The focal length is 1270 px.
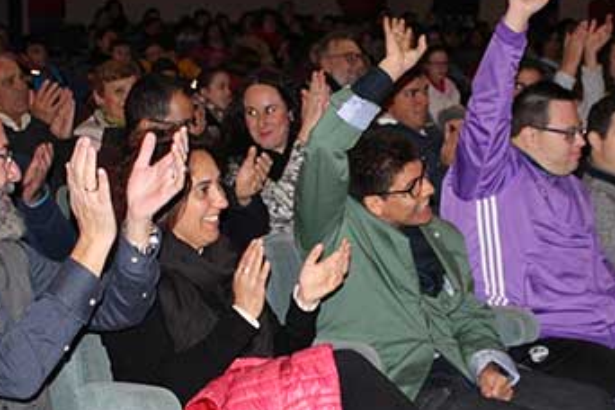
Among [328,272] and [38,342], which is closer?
[38,342]

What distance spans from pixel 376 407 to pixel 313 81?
62.5 inches

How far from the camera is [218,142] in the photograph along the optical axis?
4.69 m

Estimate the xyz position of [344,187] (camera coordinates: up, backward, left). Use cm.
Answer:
(5, -342, -10)

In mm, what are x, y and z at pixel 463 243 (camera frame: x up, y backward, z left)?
(-114, -3726, -457)

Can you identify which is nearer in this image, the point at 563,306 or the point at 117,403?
the point at 117,403

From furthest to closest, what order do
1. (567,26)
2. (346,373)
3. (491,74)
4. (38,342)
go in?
(567,26), (491,74), (346,373), (38,342)

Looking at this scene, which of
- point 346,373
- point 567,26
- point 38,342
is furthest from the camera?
point 567,26

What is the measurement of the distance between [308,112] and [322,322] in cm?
110

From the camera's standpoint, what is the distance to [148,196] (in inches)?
104

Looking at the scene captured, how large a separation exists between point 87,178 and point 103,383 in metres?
0.62

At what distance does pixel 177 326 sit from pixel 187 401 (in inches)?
7.6

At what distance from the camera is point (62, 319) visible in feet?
8.18

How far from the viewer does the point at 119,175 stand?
3.27 meters

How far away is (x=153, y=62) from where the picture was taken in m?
8.54

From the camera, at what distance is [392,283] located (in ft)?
11.4

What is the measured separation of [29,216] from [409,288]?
4.15 feet

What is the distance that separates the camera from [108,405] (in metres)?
2.86

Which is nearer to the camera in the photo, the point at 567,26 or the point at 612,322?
the point at 612,322

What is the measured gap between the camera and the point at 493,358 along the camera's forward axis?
3.49m

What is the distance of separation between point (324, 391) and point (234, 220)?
1344mm

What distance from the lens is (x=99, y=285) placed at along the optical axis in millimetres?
2537

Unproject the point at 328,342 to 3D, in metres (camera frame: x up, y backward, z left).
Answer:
(-0.37, -3.44, -0.06)
